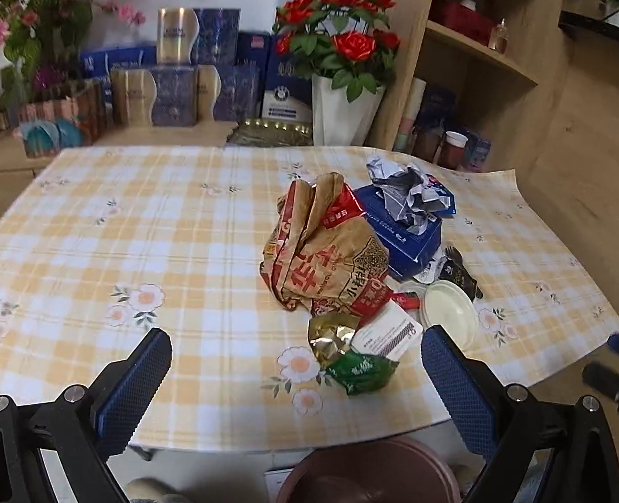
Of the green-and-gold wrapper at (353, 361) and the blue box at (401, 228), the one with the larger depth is the blue box.
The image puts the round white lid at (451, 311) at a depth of 35.9 cm.
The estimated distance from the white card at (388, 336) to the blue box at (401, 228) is 15.2 cm.
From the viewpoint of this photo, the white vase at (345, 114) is 64.4 cm away.
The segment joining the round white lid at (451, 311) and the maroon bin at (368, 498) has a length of 43.4 cm.
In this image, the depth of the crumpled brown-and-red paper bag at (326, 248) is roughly 29.1 cm.
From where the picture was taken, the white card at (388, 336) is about 30.0 cm away.
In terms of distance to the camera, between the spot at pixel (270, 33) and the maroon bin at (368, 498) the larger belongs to the spot at pixel (270, 33).
